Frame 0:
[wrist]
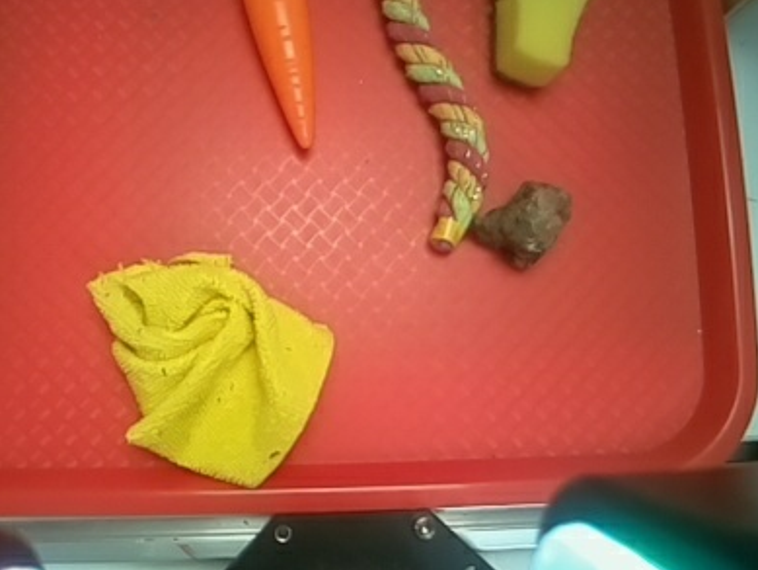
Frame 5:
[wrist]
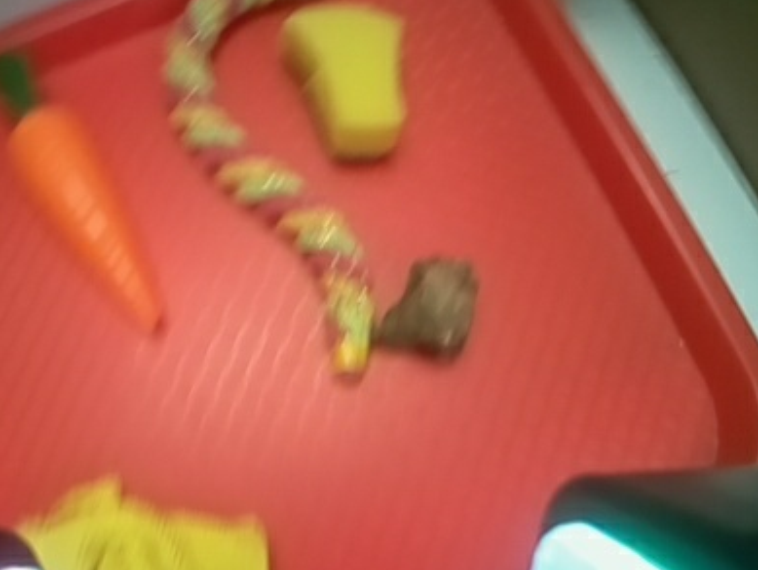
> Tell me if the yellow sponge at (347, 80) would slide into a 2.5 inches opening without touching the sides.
Yes.
